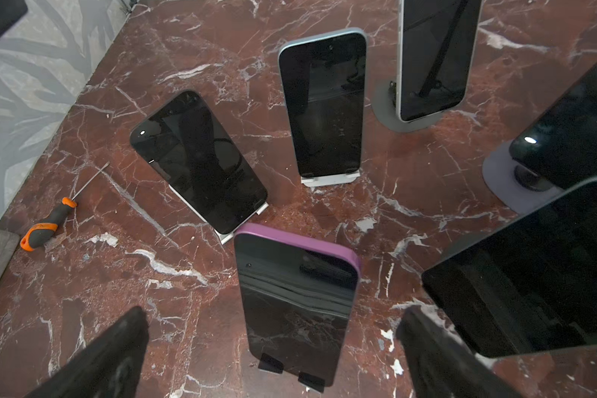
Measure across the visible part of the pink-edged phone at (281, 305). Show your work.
Real span ≈ 7.0 cm
Edges: (241, 296), (347, 322)
Span in pixels = √((347 − 241)² + (322 − 296)²) = 109 px
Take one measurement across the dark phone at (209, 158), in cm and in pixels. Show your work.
Real span ≈ 7.0 cm
Edges: (172, 188), (231, 141)
Span in pixels = √((231 − 172)² + (188 − 141)²) = 75 px
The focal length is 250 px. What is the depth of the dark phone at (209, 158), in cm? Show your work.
Depth = focal length × real span ÷ span in pixels = 250 × 7.0 ÷ 75 = 23.3 cm
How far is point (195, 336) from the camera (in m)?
0.28
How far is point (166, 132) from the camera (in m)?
0.22
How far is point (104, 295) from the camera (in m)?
0.32
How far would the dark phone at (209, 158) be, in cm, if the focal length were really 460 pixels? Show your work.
Depth = focal length × real span ÷ span in pixels = 460 × 7.0 ÷ 75 = 42.9 cm
